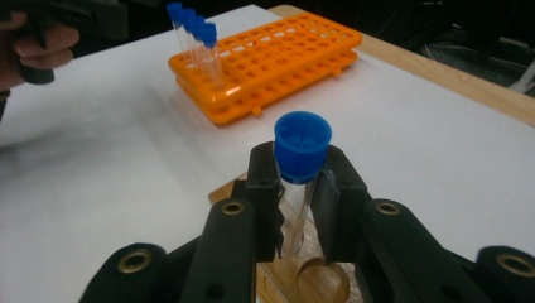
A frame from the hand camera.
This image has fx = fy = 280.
Estimate the distance between the camera and the blue cap at (303, 133). Use centimeters. Return JSON.
Answer:
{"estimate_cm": 7.3}
How wide should I open the fingers to get around the blue cap at (303, 133) in centimeters? Return JSON.
Answer:
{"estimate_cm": 1.4}
